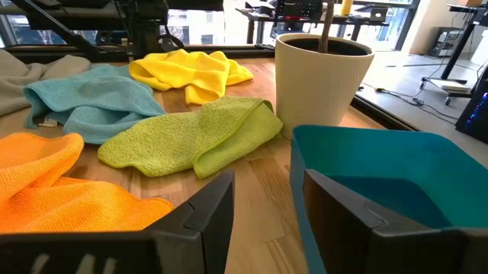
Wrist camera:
Which horizontal direction does the orange towel at x=51, y=202 take toward the green towel at x=175, y=141 in this image, right or left?
Answer: right
Given the orange towel at x=51, y=202, is the green towel at x=175, y=141 down or up from it in the picture?
Answer: up
